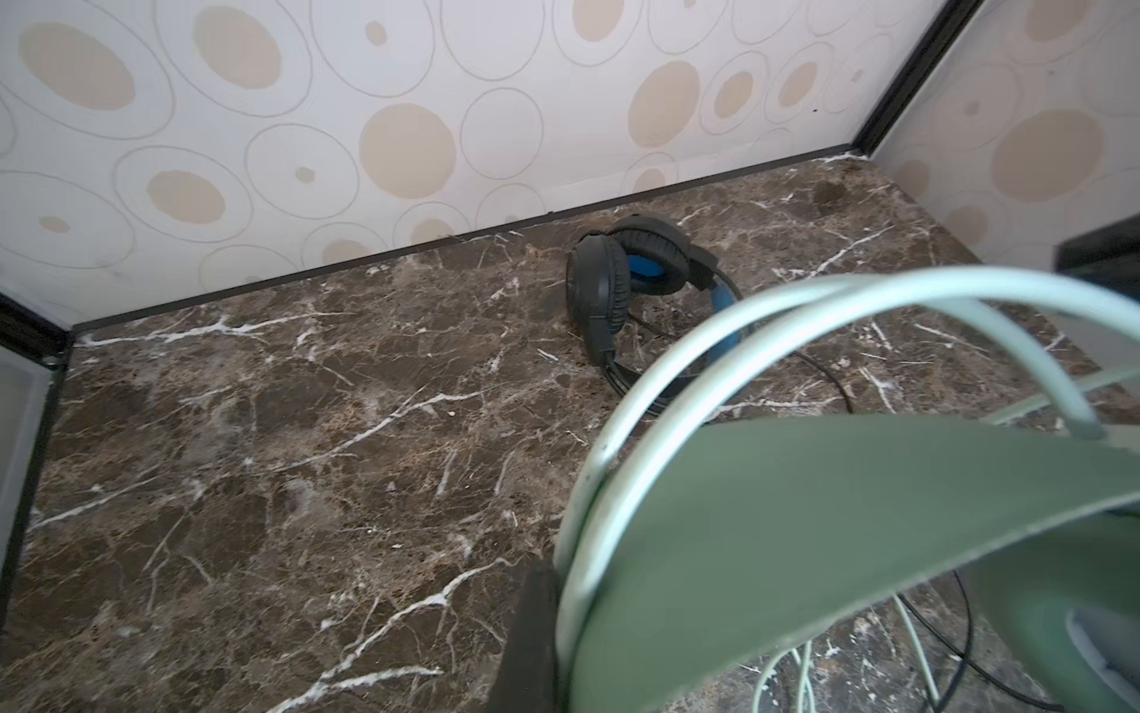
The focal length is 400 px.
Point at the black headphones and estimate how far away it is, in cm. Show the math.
Position in the image: (643, 258)
Edge pixels: (580, 333), (690, 242)
Span in pixels = √((690 − 580)² + (333 − 242)²) = 143 px
True span ≈ 15.2 cm
Distance from the camera = focal length × true span / span in pixels = 400 × 15.2 / 143 = 42.5 cm
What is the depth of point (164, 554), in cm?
33.6
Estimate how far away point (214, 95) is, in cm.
35.5
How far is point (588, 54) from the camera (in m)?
0.447
